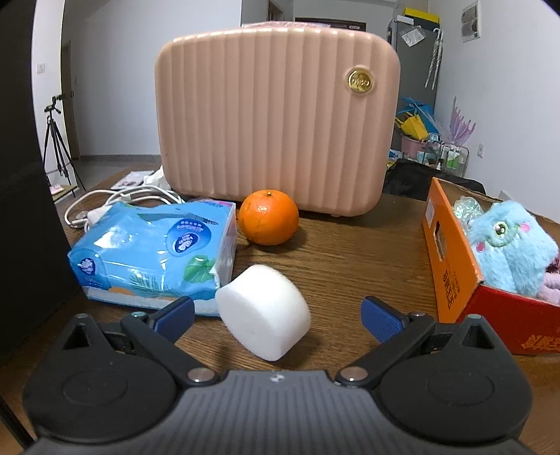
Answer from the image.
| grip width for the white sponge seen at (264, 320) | 2.2 inches |
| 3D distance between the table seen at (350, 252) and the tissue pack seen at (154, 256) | 7.8 inches |
